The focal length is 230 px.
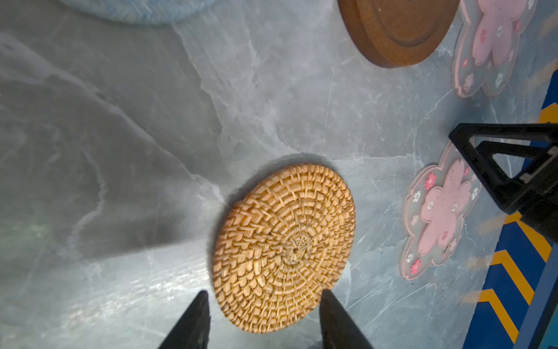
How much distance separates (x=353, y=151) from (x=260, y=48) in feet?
0.292

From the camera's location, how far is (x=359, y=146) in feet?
0.529

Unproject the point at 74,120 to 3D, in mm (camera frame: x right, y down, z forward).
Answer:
(-74, -18, 77)

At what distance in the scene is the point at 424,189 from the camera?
223 mm

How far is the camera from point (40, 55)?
69 millimetres

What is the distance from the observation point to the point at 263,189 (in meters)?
0.121

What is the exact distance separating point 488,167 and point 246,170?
0.206 m

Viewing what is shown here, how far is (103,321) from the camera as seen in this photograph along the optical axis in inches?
3.87

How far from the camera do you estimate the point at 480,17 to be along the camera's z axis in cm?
19.7

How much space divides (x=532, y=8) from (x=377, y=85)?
23.3 cm

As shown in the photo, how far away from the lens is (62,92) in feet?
0.243

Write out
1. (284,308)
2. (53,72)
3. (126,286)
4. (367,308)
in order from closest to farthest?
(53,72) → (126,286) → (284,308) → (367,308)

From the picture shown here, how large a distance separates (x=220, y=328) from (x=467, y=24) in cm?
28.0

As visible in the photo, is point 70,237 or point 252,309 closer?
point 70,237

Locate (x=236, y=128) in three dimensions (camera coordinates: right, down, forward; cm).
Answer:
(-2.1, -2.1, 11.1)

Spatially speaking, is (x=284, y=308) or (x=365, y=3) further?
(x=284, y=308)

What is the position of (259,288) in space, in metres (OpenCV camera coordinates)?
(-0.012, 0.064, 0.135)

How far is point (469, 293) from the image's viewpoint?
391 mm

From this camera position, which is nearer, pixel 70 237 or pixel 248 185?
pixel 70 237

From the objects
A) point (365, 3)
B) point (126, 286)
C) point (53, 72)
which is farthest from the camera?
point (365, 3)

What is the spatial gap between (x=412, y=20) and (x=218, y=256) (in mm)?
175

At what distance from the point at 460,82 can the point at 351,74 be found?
13.4 centimetres

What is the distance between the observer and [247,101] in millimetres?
110
